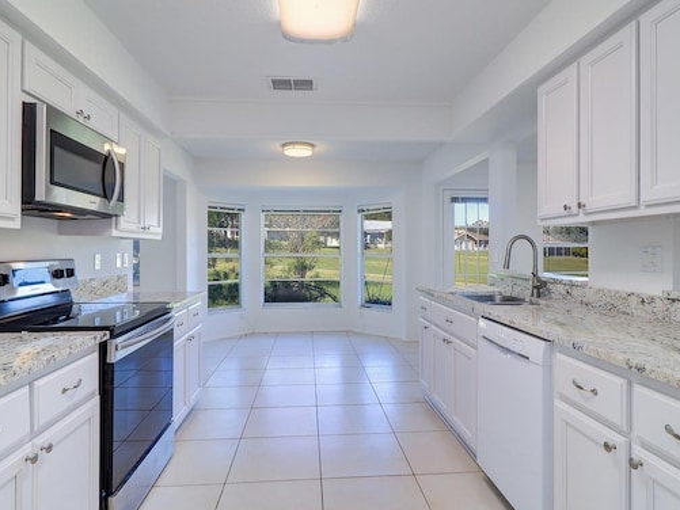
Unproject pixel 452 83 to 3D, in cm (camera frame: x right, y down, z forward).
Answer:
(95, -145, 320)

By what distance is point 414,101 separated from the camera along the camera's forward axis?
3575 millimetres

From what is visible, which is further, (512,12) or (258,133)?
(258,133)

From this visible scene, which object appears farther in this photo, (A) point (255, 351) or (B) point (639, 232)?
(A) point (255, 351)

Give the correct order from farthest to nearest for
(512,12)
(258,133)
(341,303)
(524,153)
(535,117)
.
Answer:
(341,303), (524,153), (258,133), (535,117), (512,12)

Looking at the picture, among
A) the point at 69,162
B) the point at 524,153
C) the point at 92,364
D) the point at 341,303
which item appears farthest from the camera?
the point at 341,303

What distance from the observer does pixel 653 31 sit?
5.03 ft

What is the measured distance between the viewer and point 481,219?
16.8 ft

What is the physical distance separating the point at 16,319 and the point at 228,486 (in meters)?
1.36

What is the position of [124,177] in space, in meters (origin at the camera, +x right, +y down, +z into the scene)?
(-1.47, -0.53, 2.57)

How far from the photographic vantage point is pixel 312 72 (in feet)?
9.76

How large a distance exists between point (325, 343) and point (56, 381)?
3.84m

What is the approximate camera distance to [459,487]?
2082mm

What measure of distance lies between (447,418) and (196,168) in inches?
156

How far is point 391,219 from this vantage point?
17.8 ft

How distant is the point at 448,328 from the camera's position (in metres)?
2.58

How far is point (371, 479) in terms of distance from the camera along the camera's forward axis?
215cm

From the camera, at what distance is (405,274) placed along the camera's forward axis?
17.0 feet

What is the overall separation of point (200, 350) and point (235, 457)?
36.8 inches

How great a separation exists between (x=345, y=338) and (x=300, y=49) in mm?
3745

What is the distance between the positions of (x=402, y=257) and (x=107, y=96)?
148 inches

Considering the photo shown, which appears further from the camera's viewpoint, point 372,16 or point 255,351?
point 255,351

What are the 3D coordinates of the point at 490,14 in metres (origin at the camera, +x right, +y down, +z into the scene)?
(0.89, -1.43, 2.25)
